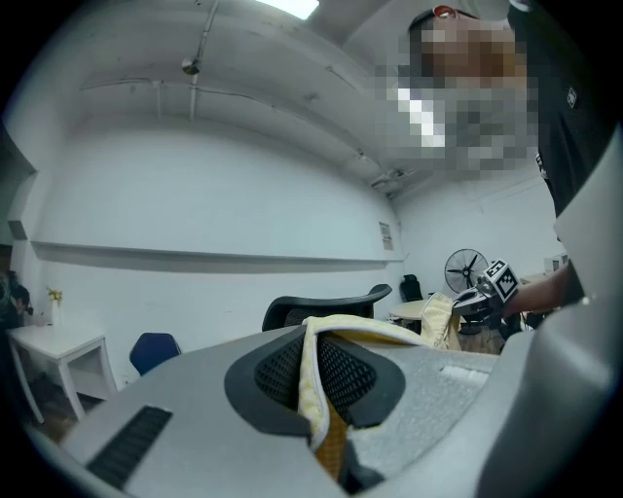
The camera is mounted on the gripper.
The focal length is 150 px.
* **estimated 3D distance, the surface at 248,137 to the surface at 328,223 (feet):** 5
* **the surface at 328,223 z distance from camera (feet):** 6
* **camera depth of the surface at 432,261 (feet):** 8
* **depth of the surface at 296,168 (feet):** 6
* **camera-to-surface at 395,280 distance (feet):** 9
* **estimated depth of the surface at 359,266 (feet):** 7
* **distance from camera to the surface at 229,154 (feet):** 4
